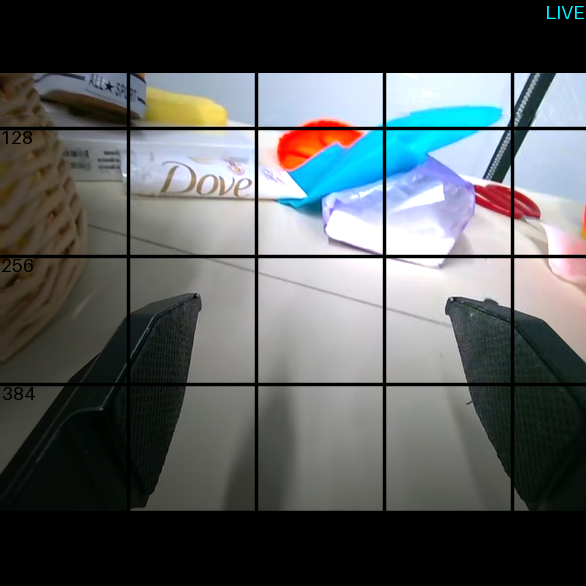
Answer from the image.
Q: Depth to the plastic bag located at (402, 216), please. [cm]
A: 25.7 cm
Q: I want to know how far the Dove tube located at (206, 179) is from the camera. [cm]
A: 30.0 cm
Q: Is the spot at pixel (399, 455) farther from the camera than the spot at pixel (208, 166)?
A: No
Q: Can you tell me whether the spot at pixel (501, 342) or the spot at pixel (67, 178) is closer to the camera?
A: The spot at pixel (501, 342)
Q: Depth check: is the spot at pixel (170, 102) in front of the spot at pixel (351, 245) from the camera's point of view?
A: No
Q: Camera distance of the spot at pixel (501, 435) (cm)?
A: 7.5 cm
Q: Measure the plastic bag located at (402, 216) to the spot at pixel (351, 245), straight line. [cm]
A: 4.3 cm
